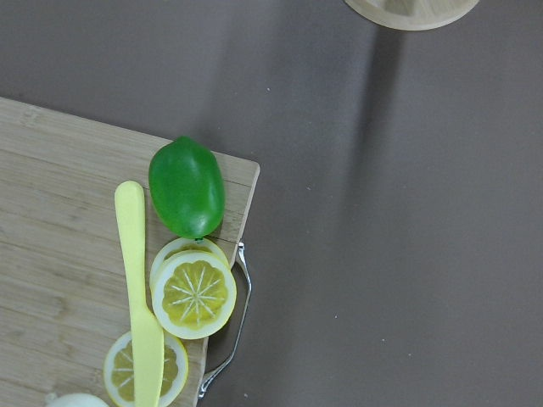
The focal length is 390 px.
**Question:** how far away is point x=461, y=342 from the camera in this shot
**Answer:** 30.0 cm.

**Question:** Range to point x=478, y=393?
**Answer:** 29.4 cm.

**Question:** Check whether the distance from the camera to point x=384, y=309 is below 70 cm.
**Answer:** Yes.

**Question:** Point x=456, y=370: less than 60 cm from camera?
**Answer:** Yes.

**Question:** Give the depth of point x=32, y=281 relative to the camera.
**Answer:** 29.5 cm.

